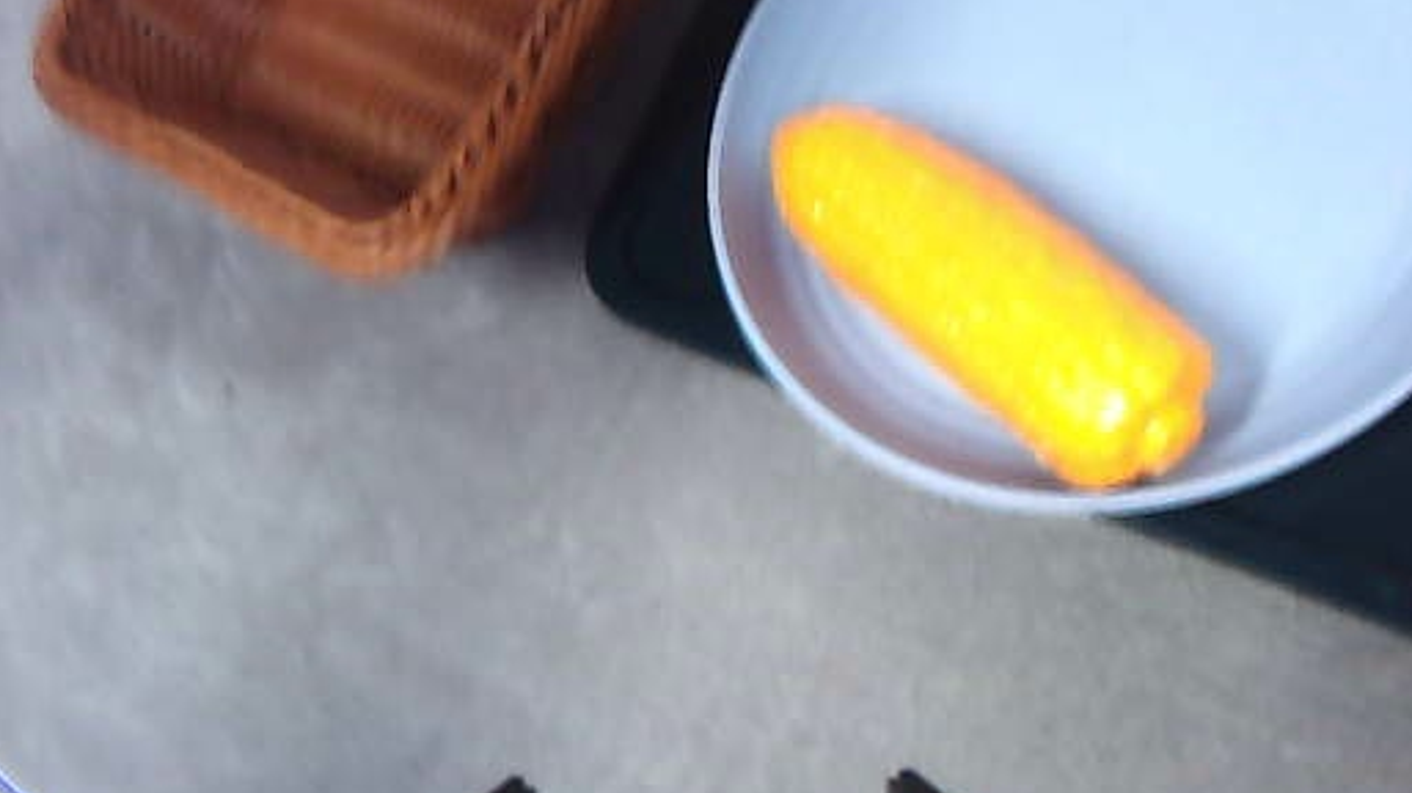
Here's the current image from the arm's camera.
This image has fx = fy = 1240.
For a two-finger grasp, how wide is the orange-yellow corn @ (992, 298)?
1.7 inches
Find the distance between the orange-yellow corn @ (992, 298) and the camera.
11.3 inches
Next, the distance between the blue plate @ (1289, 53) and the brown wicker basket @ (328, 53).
12.0 inches
